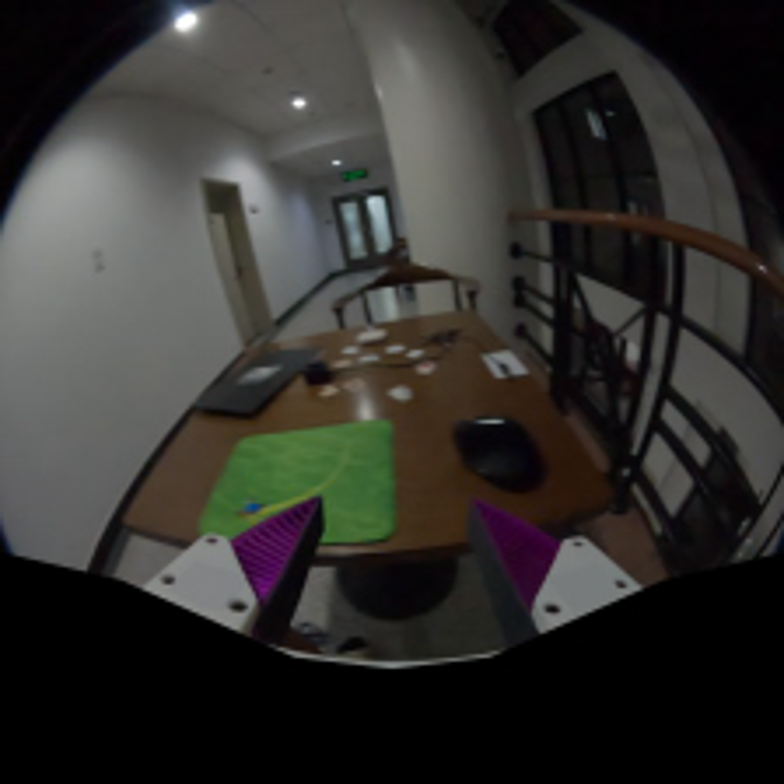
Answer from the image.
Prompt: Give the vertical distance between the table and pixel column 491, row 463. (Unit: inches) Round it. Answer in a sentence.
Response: It's 1 in up.

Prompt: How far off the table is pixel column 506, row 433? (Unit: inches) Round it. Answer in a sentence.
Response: It's 2 in up.

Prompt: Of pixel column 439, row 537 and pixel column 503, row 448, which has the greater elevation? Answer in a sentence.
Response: Pixel column 503, row 448 is higher.

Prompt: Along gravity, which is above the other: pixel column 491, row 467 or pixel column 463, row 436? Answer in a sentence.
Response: Pixel column 463, row 436 is higher.

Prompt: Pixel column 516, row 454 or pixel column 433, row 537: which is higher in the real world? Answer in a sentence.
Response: It's pixel column 516, row 454.

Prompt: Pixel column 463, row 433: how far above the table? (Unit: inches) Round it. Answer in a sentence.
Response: It's 2 in up.

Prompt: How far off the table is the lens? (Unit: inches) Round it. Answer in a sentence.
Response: The camera is at 10 in.

